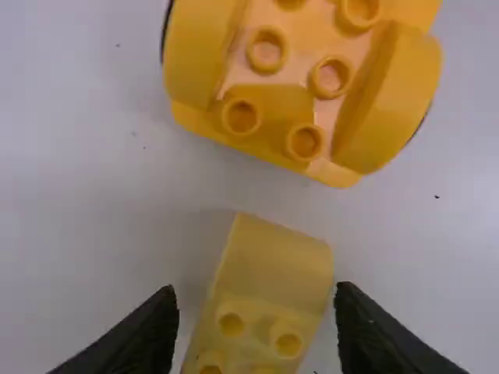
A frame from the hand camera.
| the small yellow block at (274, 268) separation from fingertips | 0.016 m. |
